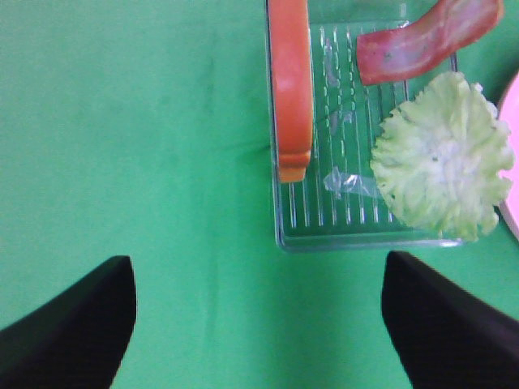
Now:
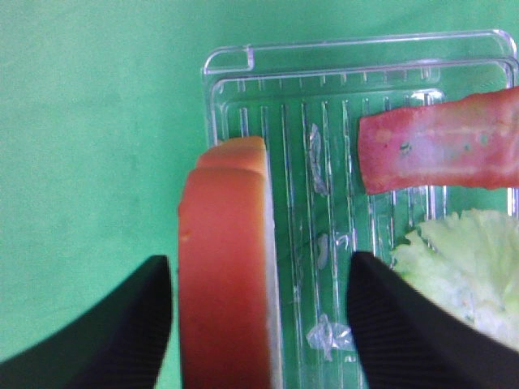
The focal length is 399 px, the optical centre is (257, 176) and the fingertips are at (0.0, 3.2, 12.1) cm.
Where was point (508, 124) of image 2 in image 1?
[443, 17]
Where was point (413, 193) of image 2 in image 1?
[394, 87]
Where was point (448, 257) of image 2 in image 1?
[419, 123]
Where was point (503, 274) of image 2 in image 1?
[449, 111]
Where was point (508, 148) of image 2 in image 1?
[444, 31]
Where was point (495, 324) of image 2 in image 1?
[449, 150]
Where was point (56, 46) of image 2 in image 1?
out of view
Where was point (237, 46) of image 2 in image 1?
out of view
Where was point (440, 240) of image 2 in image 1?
[413, 113]
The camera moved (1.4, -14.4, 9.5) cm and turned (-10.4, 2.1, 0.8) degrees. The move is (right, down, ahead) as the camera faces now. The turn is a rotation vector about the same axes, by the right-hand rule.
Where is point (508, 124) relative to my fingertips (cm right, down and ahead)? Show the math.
Match in image 1: (443, 17)
Lens distortion: small
Without the rotation = (443, 17) rotated by (10.4, -2.1, -0.8) degrees = (439, -74)
Disparity in y = -74 − 124 = -198 px
Pixels from centre = -74 − 176 = -250 px
Depth = (focal length × move down − pixels from centre × move ahead) / disparity = (399 × (-14.4) − (-250) × 9.5) / (-198) = (-5745.6 − (-2375)) / (-198) = -3370.6 / (-198) = 17.0 cm
Right of the camera ≈ 10.5 cm
Down from the camera ≈ -2.2 cm
From the fingertips = (right, down, depth) − fingertips = (10.5, -2.2, 17.0) − (0.0, 3.2, 12.1) = (10.5, -5.4, 4.9) cm
Between the fingers? no
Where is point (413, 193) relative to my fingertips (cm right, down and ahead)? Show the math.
Match in image 1: (394, 87)
Lens distortion: small
Without the rotation = (394, 87) rotated by (10.4, -2.1, -0.8) degrees = (384, 7)
Disparity in y = 7 − 193 = -186 px
Pixels from centre = 7 − 176 = -169 px
Depth = (focal length × move down − pixels from centre × move ahead) / disparity = (399 × (-14.4) − (-169) × 9.5) / (-186) = (-5745.6 − (-1605.5)) / (-186) = -4140.1 / (-186) = 22.3 cm
Right of the camera = (x − centre x) × depth / focal length = (413 − 257) × 22.3 / 399 = 8.7 cm
Down from the camera = (y − centre y) × depth / focal length = (193 − 176) × 22.3 / 399 = 1.0 cm
From the fingertips = (right, down, depth) − fingertips = (8.7, 1.0, 22.3) − (0.0, 3.2, 12.1) = (8.7, -2.2, 10.2) cm
Between the fingers? no
